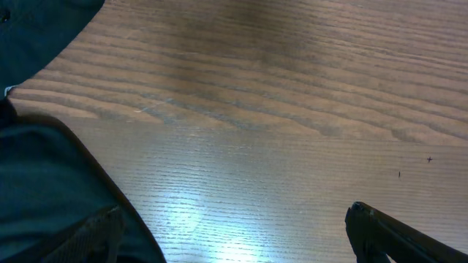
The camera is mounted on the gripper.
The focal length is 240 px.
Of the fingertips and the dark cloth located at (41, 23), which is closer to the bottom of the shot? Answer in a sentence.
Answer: The fingertips are closer to the bottom edge than the dark cloth located at (41, 23).
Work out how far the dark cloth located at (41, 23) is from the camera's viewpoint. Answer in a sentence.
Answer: From where the picture was taken, the dark cloth located at (41, 23) is about 8.1 in away.
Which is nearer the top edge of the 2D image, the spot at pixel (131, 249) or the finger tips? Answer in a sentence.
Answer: The finger tips are closer to the top edge than the spot at pixel (131, 249).
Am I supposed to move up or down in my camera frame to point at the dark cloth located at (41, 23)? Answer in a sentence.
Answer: In the gripper's camera frame, the direction toward the dark cloth located at (41, 23) is up.
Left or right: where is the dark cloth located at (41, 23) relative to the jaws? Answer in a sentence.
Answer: In the photo, the dark cloth located at (41, 23) is found to the left of the gripper.
